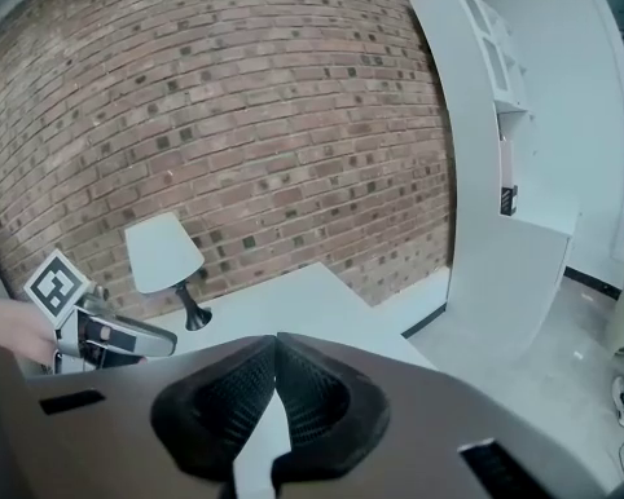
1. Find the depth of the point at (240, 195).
60.3 centimeters
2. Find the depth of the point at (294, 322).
51.8 centimeters
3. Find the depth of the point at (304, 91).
56.8 centimeters
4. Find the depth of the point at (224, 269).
66.2 centimeters
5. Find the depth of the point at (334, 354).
8.0 centimeters
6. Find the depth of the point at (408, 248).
99.8 centimeters
